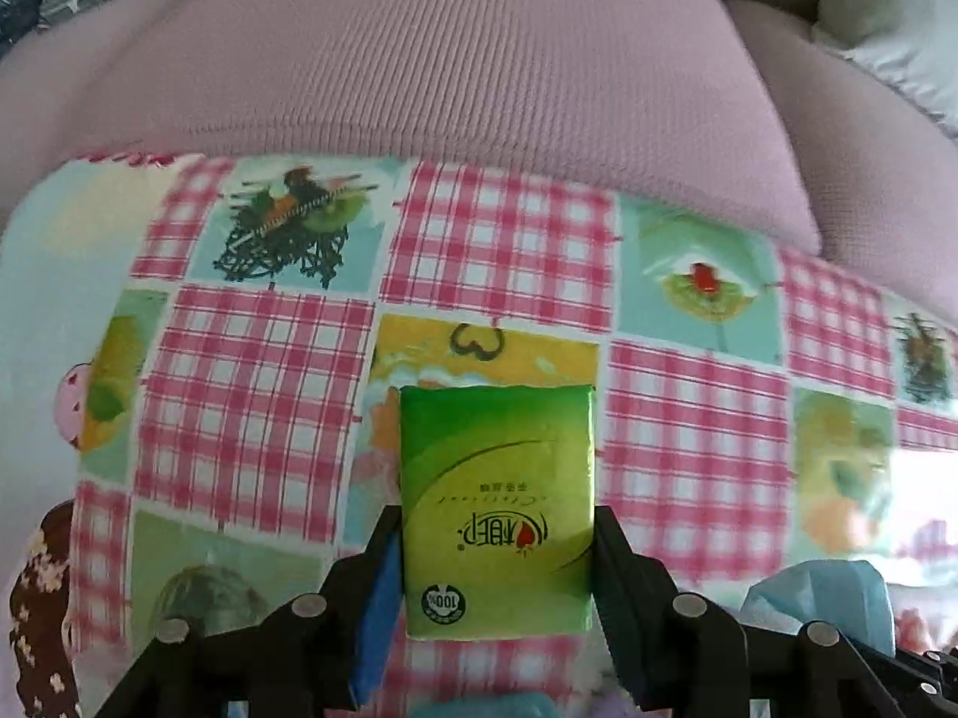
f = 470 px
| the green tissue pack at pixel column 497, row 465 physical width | 1.7 inches. |
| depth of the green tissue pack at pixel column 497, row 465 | 4.0 inches. |
